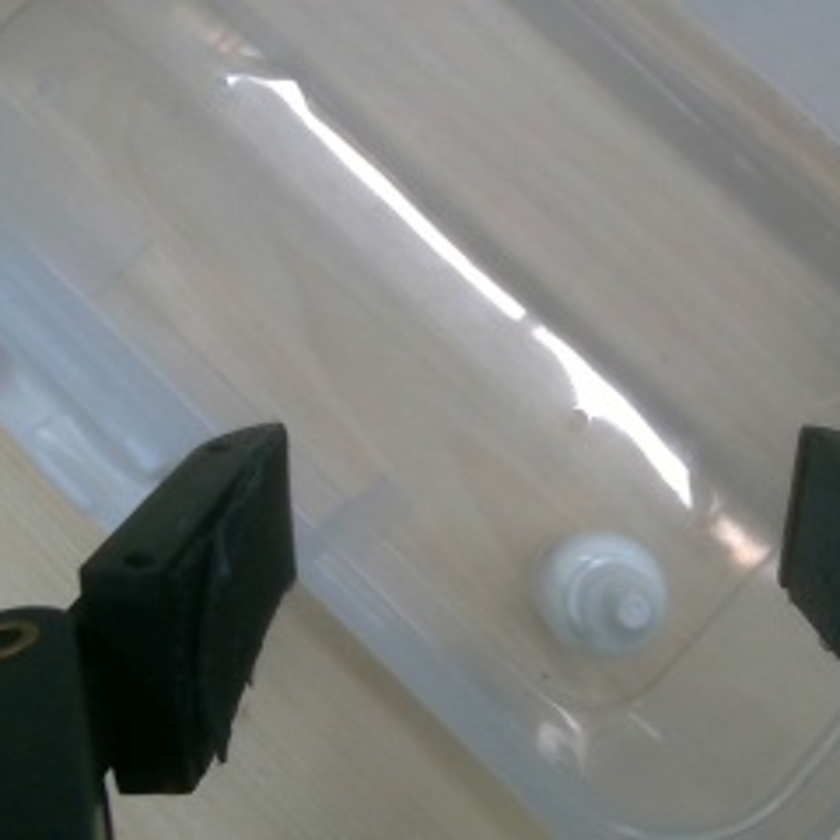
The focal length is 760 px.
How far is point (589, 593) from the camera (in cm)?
23.5
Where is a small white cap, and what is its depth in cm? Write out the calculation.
Position in the image: (607, 600)
Endpoints: (540, 593), (666, 593)
Size in pixels = 666 - 540 = 126 px
True size ≈ 3.9 cm
Distance = focal length · true size / size in pixels = 760 · 3.9 / 126 = 23.5 cm
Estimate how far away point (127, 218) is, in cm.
25.0
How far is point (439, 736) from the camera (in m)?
0.229
